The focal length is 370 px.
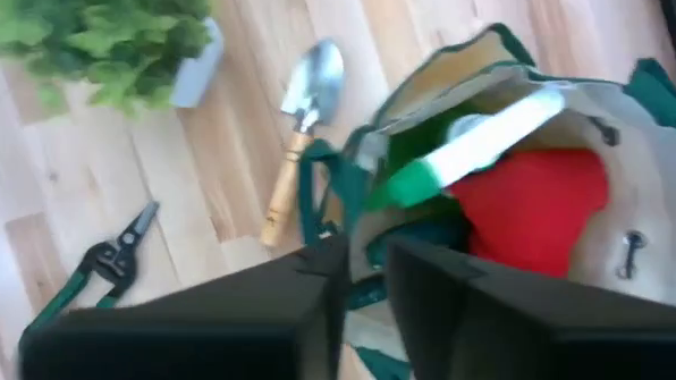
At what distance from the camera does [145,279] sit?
0.316 m

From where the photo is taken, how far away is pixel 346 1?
0.993ft

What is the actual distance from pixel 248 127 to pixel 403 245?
0.817ft

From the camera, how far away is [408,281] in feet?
0.268

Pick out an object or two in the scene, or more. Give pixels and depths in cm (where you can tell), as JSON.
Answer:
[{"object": "bag", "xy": [446, 84]}, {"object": "red glove", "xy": [537, 209]}, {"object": "green-and-white spray bottle", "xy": [480, 141], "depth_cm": 14.3}]

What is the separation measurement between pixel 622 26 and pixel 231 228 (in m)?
0.361

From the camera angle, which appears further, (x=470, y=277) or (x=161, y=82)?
(x=161, y=82)

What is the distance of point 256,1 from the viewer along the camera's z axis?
30.4 cm

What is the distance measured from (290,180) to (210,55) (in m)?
0.111

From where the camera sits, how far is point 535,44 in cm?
30.1

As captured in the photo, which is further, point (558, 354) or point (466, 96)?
point (466, 96)

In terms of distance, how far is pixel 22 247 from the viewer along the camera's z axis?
0.317 m

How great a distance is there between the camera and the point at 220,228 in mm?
313

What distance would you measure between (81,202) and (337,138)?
8.98 inches

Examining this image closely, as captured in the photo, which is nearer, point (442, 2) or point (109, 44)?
point (109, 44)

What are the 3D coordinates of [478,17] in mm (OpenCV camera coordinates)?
(115, -142, 301)

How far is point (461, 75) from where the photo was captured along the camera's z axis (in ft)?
0.610

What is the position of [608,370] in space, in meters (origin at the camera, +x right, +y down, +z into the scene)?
(0.028, 0.019, 0.038)
